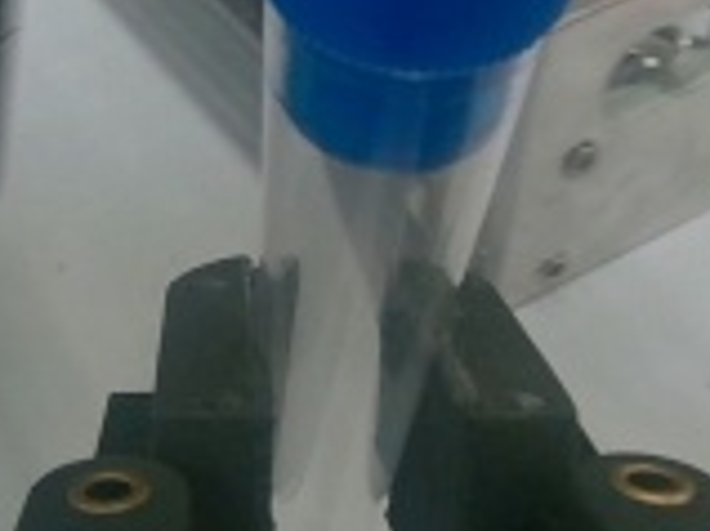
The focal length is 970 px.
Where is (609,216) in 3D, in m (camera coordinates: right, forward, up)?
(0.056, 0.225, 0.010)

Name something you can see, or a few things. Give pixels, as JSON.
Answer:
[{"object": "clear tube", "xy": [346, 354]}]

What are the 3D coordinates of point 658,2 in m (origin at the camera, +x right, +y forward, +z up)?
(0.054, 0.186, 0.047)

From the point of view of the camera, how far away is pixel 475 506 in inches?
2.98

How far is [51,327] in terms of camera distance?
0.222 m

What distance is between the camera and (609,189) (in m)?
0.218

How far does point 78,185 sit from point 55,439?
8.3 cm

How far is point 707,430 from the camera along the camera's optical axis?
0.204 metres

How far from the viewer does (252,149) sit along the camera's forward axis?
26.8 cm

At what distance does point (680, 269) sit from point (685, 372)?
31mm

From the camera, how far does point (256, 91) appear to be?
285mm

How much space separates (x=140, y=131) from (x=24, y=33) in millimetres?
68

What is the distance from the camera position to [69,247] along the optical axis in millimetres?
241

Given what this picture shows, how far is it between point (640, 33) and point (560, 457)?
131 mm

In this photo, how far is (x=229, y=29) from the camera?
12.12 inches
